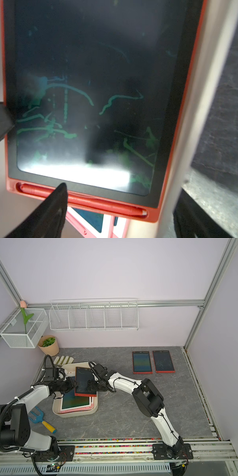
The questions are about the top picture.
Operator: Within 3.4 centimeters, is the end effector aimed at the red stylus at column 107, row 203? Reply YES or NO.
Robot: YES.
